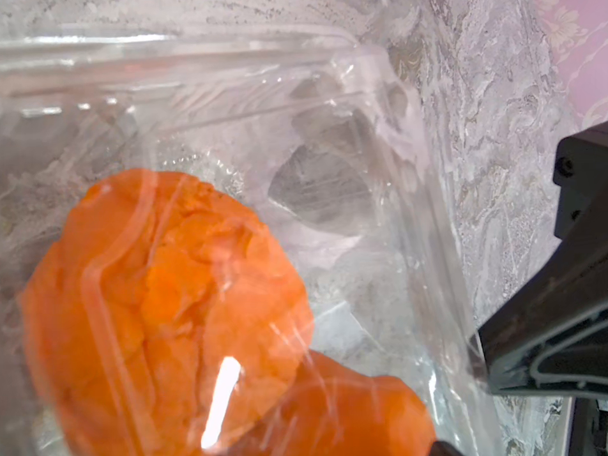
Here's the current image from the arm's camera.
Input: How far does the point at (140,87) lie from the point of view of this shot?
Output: 14.3 cm
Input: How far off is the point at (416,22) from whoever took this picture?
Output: 31.1 cm
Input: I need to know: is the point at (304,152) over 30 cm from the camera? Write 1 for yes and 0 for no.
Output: 0
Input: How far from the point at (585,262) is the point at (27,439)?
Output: 17.3 cm
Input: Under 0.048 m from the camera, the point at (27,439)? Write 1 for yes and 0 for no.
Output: 0
